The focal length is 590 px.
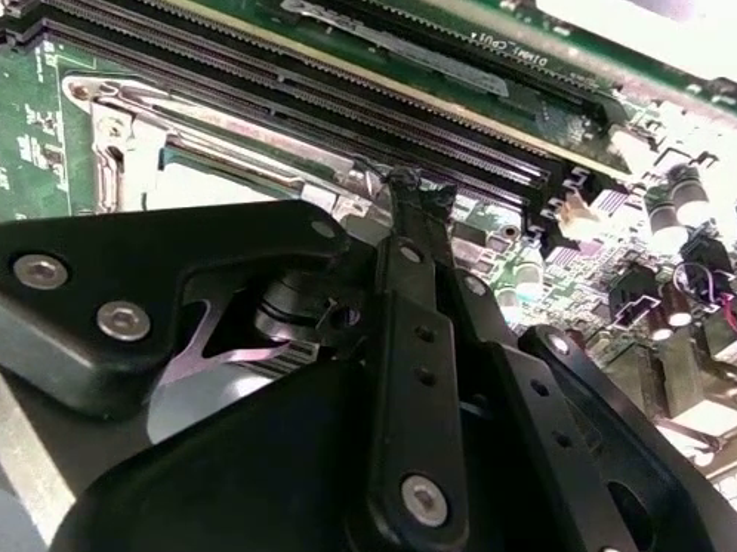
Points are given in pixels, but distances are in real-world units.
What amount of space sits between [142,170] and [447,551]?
14.1 centimetres

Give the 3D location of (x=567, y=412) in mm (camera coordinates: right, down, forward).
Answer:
(30, 21, 90)

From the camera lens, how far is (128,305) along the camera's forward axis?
0.07m

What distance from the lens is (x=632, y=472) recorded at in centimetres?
9.8

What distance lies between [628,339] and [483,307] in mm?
96

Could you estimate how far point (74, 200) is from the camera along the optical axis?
0.629 ft

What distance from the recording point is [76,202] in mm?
192

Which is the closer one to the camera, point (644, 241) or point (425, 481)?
point (425, 481)

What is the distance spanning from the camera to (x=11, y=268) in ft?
0.23

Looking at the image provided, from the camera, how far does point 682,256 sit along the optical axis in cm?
16.4

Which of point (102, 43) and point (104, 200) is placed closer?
point (102, 43)

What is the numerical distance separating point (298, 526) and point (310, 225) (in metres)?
0.06

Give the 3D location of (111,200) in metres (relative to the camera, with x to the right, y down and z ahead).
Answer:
(-0.080, -0.023, 0.180)

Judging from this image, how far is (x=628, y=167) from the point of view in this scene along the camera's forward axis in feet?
0.37

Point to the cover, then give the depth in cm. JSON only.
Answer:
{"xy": [132, 122], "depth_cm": 15.6}

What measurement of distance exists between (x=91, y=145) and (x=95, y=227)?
0.337ft

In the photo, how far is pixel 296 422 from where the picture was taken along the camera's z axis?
0.07 m

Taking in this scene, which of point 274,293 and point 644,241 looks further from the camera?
point 644,241
